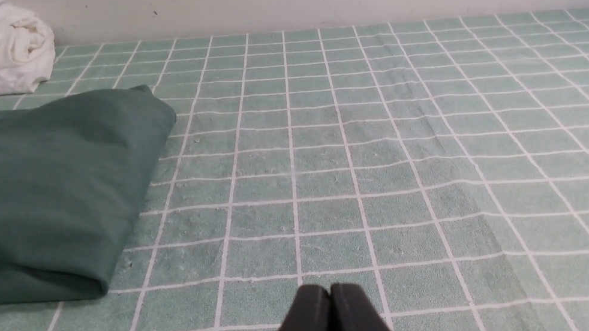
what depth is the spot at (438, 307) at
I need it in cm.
It's roughly 30.6cm from the lens.
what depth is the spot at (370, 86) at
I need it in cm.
It's roughly 57.8cm from the lens.
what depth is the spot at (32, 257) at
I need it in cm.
It's roughly 32.4cm from the lens.
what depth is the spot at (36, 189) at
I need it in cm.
It's roughly 35.1cm from the lens.
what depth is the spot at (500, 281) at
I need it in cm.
It's roughly 32.1cm from the lens.
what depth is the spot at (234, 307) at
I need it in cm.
It's roughly 31.8cm from the lens.
